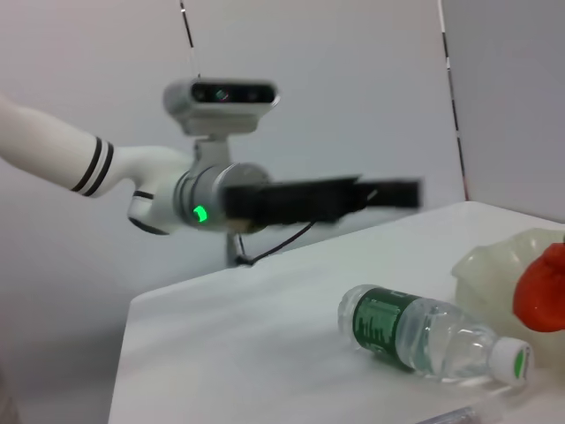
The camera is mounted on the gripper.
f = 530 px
A ruler laid along the bottle would read about 7.0 inches.
The true width of the bottle is 2.5 inches.
The bottle is at a depth of 16.8 inches.
